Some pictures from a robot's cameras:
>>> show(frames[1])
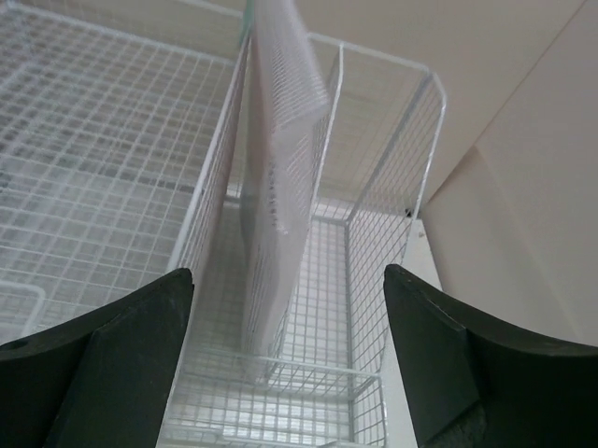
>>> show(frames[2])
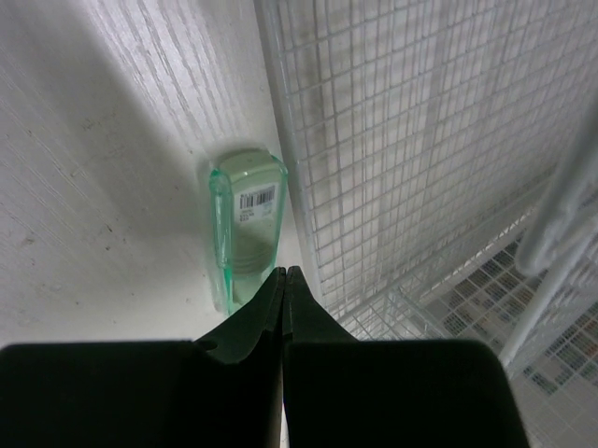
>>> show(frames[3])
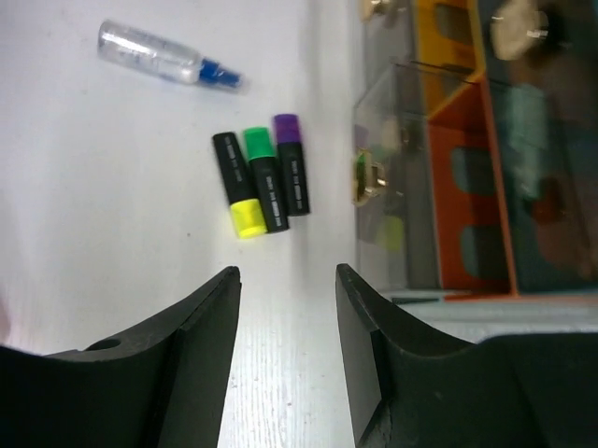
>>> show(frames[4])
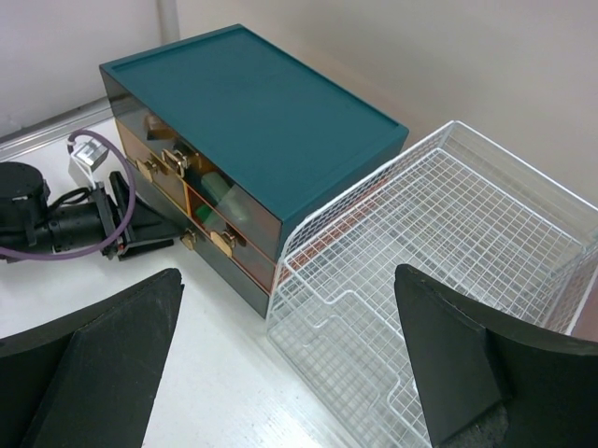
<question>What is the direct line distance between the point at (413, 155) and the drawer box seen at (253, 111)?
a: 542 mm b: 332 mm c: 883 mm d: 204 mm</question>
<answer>d</answer>
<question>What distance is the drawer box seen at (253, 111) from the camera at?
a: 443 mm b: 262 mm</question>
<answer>a</answer>
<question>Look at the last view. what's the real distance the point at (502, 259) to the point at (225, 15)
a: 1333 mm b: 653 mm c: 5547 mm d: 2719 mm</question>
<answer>b</answer>
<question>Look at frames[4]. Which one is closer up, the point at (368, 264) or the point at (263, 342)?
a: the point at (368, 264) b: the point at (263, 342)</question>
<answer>b</answer>
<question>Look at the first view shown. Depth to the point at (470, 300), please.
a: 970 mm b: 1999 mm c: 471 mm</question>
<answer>c</answer>
